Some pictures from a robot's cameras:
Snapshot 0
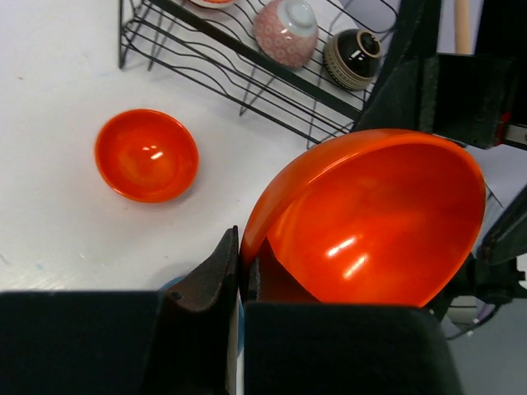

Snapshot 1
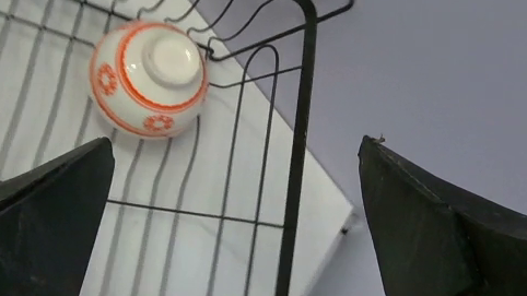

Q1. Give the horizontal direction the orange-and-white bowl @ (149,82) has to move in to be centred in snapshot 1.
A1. right

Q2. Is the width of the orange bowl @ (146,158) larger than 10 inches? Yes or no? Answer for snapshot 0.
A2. no

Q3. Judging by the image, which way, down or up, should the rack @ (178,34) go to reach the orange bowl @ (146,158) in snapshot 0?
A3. down

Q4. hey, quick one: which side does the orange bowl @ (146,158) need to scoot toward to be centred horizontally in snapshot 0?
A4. right

